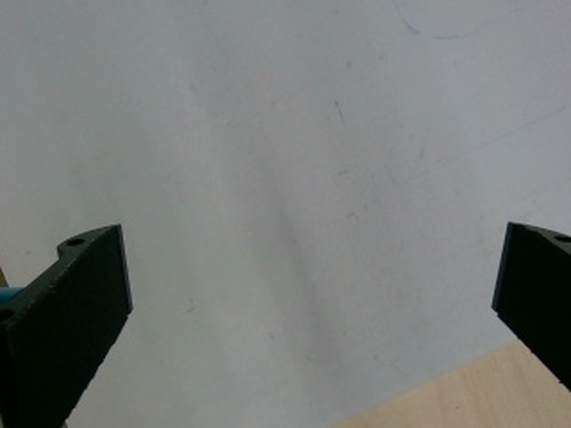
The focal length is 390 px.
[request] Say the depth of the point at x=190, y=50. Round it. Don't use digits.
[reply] twenty-five centimetres
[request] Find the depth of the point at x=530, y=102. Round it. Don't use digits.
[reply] twenty-six centimetres
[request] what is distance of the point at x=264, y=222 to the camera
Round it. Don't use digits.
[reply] twenty-five centimetres
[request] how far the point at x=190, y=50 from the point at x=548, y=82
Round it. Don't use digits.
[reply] twenty-four centimetres
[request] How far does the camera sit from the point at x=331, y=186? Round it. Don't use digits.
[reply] twenty-five centimetres
